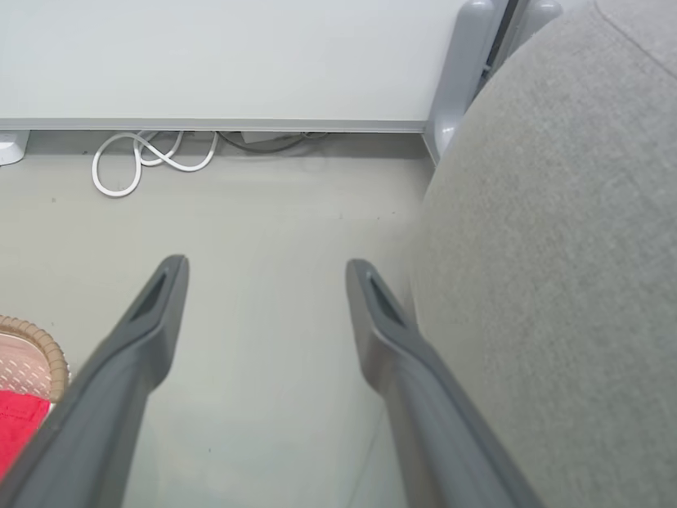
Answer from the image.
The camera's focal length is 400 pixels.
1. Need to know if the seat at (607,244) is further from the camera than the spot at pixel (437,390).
yes
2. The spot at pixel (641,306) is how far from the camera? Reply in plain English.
That's 13.8 centimeters.
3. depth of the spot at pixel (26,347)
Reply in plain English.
About 25.2 centimeters from the camera.
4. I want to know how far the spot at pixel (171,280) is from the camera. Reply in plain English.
About 8.8 centimeters from the camera.
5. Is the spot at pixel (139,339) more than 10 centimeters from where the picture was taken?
no
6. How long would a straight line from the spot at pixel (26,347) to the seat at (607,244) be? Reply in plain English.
Approximately 33.7 centimeters.
